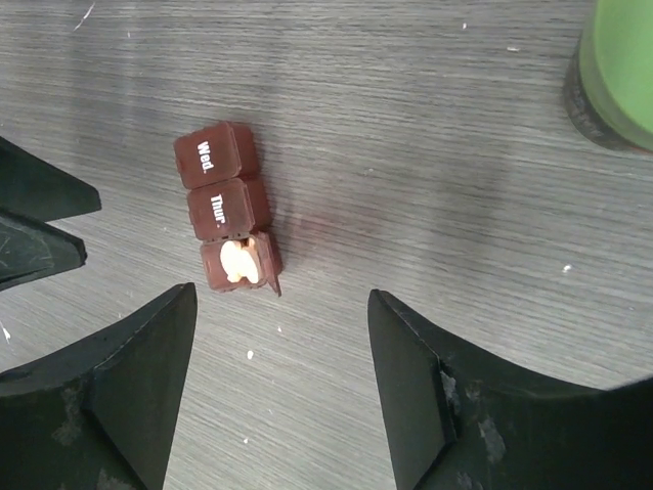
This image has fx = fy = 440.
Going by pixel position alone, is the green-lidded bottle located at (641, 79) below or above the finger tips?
above
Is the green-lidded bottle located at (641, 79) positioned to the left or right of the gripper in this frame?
right
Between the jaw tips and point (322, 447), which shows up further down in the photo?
point (322, 447)
